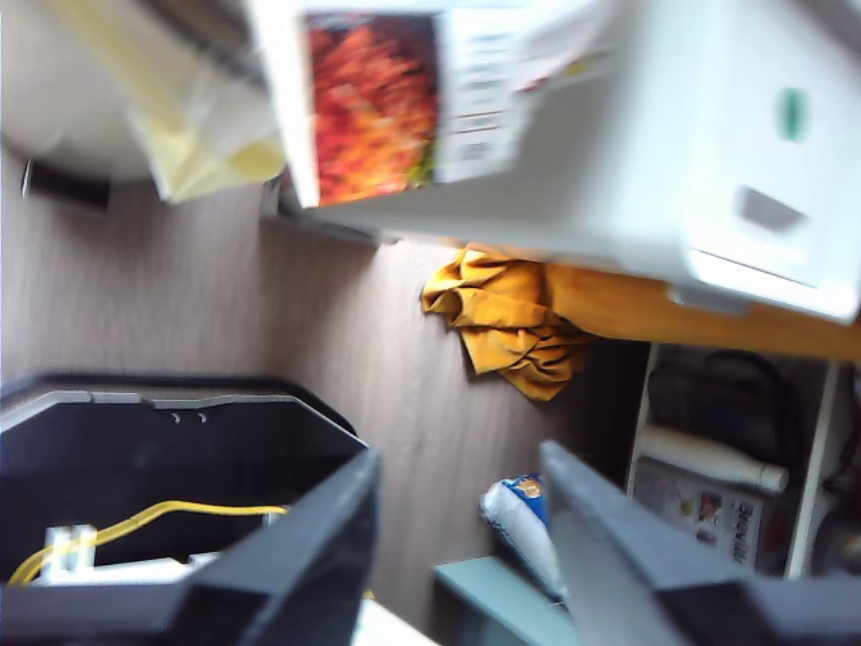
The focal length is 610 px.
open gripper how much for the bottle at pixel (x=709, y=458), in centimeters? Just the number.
6.9
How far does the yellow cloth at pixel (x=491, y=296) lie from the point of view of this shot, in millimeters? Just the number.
1138
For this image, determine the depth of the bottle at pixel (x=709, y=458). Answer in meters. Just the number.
1.158
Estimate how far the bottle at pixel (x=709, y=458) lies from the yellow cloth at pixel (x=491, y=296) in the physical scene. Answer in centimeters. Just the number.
51.5
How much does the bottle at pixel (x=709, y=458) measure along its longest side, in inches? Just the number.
11.5
